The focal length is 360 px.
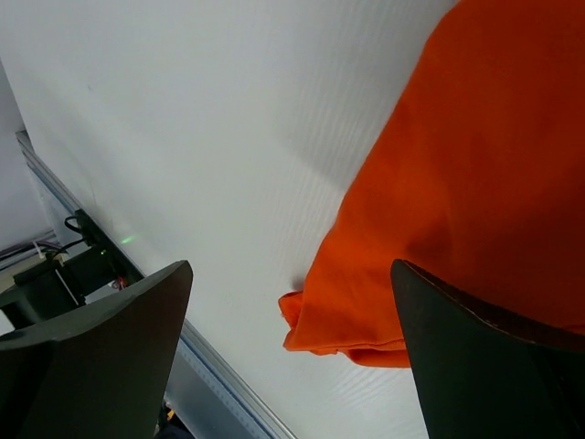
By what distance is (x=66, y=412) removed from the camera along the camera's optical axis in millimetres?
70

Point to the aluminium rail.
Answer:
(216,380)

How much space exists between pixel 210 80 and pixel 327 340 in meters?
0.17

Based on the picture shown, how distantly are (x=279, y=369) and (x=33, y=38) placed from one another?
44.1 centimetres

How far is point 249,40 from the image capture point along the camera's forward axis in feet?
0.61

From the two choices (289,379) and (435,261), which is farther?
(289,379)

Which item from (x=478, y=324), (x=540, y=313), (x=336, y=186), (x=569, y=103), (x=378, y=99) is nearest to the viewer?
(x=478, y=324)

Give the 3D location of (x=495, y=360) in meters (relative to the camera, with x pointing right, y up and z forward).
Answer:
(0.043, -0.029, 0.074)

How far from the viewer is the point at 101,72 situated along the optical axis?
315 mm

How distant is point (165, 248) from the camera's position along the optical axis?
414 mm

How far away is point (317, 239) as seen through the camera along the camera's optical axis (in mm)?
227

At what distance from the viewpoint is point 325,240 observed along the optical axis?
0.20 metres

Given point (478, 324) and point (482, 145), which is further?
point (482, 145)

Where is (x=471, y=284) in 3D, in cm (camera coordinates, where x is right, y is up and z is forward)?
(7.2, -2.5, 14.4)

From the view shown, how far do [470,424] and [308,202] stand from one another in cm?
14.9

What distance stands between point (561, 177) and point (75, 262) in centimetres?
57.6

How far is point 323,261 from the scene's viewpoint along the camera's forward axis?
7.81 inches

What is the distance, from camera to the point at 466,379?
8.7 centimetres
